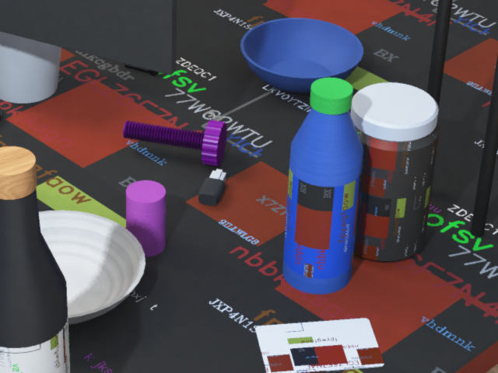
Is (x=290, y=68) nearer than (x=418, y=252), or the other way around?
(x=418, y=252)

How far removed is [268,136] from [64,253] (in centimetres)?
24.7

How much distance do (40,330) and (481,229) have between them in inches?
17.33

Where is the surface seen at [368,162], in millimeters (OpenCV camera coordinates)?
(90, -18, 1117)

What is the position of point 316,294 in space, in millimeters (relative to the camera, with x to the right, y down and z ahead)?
(51, 82, 1135)

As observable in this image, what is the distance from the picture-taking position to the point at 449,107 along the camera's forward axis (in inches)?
53.91

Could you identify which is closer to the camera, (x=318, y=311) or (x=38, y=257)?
(x=38, y=257)

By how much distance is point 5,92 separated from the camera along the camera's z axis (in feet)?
4.399

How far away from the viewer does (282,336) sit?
1091mm

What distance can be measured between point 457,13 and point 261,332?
0.554 m

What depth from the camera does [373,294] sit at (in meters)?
1.138

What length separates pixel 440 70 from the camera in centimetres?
118.3

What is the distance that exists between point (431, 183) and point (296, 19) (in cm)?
33.4

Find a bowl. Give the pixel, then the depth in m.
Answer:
(300,52), 1.427 m

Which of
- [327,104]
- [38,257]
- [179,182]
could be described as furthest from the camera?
[179,182]

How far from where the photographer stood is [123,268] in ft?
3.710

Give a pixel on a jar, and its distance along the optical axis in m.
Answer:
(394, 169), 1.114 m

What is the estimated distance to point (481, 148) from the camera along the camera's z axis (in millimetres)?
1315

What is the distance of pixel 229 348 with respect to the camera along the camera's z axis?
3.541 ft
